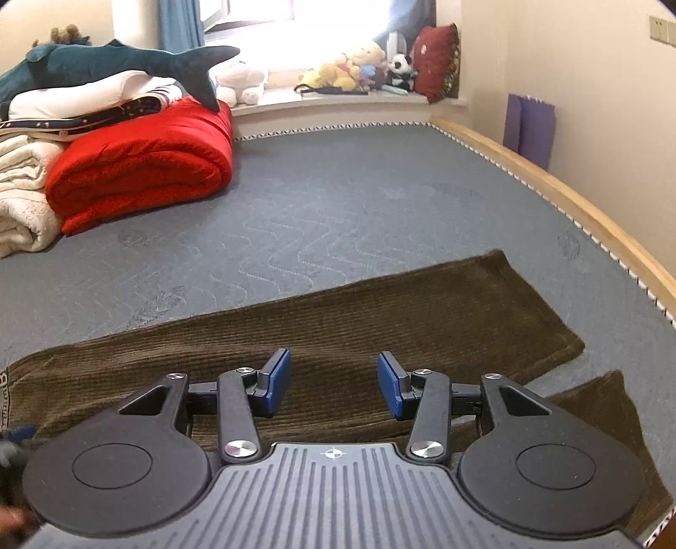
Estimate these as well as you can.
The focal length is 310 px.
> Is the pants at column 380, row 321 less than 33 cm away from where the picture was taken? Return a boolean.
False
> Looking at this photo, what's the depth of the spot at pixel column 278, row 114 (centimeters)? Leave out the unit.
116.2
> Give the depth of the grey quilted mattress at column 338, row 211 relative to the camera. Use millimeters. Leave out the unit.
679
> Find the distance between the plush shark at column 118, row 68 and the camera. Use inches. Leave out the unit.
24.4
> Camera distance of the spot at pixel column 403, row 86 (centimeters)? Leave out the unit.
126.7
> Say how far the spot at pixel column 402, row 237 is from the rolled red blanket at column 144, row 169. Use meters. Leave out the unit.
0.674
